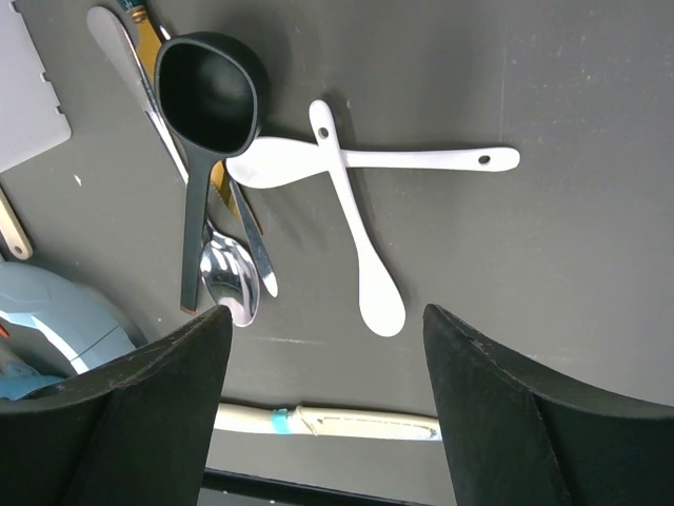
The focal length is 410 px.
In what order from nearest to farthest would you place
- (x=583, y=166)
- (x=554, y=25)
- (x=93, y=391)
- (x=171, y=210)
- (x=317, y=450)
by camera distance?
(x=93, y=391), (x=554, y=25), (x=583, y=166), (x=171, y=210), (x=317, y=450)

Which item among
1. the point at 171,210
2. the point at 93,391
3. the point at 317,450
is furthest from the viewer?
the point at 317,450

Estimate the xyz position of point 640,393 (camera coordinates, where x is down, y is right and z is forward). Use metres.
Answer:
(0.076, 0.168, 0.225)

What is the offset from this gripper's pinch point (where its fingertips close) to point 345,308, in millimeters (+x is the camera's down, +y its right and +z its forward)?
(10, 9, 94)

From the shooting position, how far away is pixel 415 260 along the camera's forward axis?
21.3 cm

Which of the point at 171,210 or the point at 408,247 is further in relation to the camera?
the point at 171,210

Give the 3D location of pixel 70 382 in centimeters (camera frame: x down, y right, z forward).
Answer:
(2.5, -5.3, 8.1)

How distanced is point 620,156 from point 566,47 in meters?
0.049

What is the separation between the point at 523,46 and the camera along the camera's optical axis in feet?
0.494

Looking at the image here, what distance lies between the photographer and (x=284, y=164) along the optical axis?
7.54 inches

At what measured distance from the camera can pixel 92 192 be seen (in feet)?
0.791

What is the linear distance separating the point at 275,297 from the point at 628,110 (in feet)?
0.637

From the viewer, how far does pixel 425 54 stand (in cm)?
16.0

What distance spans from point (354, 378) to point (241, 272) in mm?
107

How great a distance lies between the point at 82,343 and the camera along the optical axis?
25.7 cm

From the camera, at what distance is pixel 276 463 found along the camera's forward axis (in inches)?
14.35

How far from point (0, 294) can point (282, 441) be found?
0.743 ft

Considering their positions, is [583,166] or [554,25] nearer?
[554,25]

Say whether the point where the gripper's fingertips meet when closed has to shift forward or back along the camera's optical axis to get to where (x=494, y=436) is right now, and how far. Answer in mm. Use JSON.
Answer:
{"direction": "back", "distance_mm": 64}

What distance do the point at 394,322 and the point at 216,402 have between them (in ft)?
0.391

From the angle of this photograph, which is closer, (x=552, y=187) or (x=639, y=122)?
(x=639, y=122)

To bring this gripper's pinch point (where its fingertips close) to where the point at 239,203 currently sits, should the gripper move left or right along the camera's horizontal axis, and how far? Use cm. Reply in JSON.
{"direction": "left", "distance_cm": 4.4}

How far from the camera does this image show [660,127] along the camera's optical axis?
0.506 feet

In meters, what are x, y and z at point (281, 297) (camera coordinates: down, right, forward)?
(0.025, -0.033, 0.251)

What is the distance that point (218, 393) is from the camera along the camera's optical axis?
131mm

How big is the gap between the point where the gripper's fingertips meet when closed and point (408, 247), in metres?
0.077

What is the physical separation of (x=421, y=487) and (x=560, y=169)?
0.275 meters
